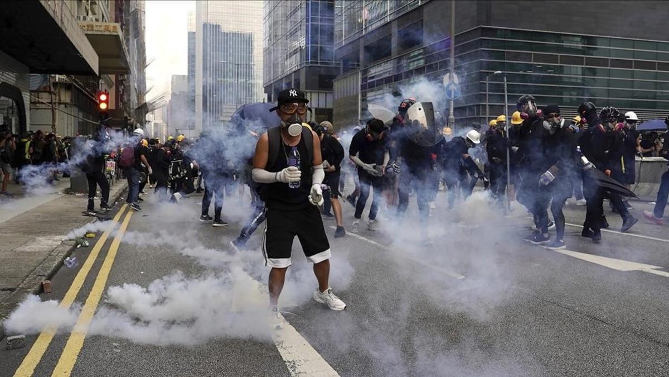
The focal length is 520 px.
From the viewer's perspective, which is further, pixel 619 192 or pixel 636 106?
pixel 636 106

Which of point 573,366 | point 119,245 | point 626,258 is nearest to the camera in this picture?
point 573,366

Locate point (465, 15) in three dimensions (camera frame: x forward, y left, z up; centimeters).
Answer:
(1711, -435, 570)

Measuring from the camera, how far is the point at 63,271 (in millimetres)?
5957

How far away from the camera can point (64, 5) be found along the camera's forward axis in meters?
12.3

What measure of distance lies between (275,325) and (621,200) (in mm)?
6018

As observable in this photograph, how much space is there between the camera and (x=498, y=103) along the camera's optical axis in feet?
51.4

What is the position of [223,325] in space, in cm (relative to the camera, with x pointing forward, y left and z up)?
(385, 83, -102)

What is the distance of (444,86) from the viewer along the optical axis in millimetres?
10156

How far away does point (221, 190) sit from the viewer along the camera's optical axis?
30.3 feet

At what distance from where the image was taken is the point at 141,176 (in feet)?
48.1

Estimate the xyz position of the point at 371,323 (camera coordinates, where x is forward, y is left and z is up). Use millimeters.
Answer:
(3891, -279, -1012)

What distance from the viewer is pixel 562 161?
6.54 m

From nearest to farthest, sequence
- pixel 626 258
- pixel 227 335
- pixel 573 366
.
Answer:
pixel 573 366 < pixel 227 335 < pixel 626 258

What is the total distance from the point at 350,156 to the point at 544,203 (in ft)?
9.38

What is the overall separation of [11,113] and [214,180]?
39.0 ft

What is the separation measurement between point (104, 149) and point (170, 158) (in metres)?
3.57

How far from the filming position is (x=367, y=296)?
4.60 metres

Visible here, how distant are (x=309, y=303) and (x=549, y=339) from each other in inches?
75.1

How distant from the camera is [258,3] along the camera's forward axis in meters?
15.0

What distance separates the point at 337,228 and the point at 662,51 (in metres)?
6.50

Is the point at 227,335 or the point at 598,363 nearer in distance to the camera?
the point at 598,363

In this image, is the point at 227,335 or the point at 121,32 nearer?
the point at 227,335
